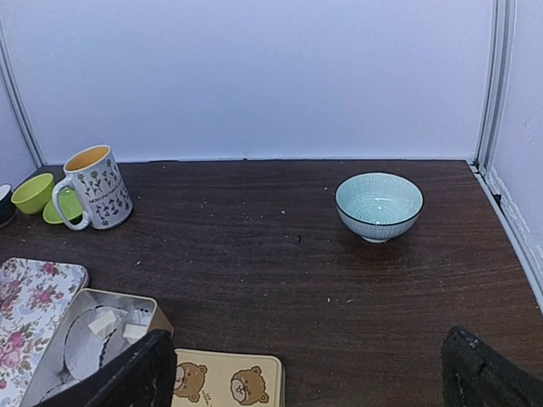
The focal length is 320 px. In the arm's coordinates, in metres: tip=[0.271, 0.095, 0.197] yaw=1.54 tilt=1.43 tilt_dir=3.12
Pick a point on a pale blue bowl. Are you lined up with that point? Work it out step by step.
Pale blue bowl: pixel (378, 204)
Going straight down, the gripper lands: below the image
Offset right in the image ≈ 0.088 m
Offset up in the image ≈ 0.293 m
Image right, in the arm's axes = (cos(yaw), sin(yaw)) = (cos(1.54), sin(1.54)) = (0.031, 1.000)
Image up, in the arm's axes = (-sin(yaw), cos(yaw)) = (-1.000, 0.031)
Move = offset right × image right + offset up × image up = 0.088 × (0.031, 1.000) + 0.293 × (-1.000, 0.031) = (-0.290, 0.097) m
New position = tip + move = (0.271, 0.095) + (-0.290, 0.097) = (-0.019, 0.192) m
Length of the move = √((-0.290)² + 0.097²) = 0.306 m
Lined up (within 0.02 m)? 0.306 ≥ 0.02, so no
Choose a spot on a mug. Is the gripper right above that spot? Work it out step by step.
Mug: pixel (91, 170)
Going straight down, the gripper lands: below the image
Offset right in the image ≈ -0.324 m
Offset up in the image ≈ 0.298 m
Image right, in the arm's axes = (cos(yaw), sin(yaw)) = (cos(1.54), sin(1.54)) = (0.031, 1.000)
Image up, in the arm's axes = (-sin(yaw), cos(yaw)) = (-1.000, 0.031)
Move = offset right × image right + offset up × image up = -0.324 × (0.031, 1.000) + 0.298 × (-1.000, 0.031) = (-0.308, -0.315) m
New position = tip + move = (0.271, 0.095) + (-0.308, -0.315) = (-0.037, -0.220) m
Length of the move = √((-0.308)² + (-0.315)²) = 0.441 m
Lined up (within 0.02 m)? 0.441 ≥ 0.02, so no
